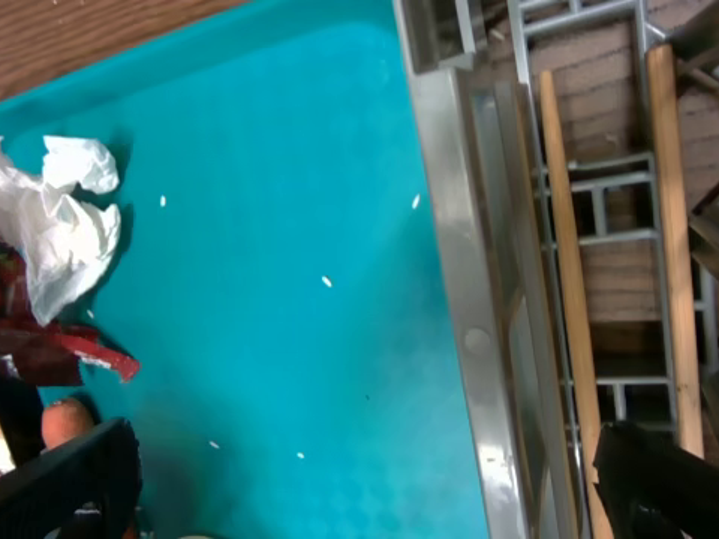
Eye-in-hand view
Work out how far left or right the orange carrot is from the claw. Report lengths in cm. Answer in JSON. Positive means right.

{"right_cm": -19.1}

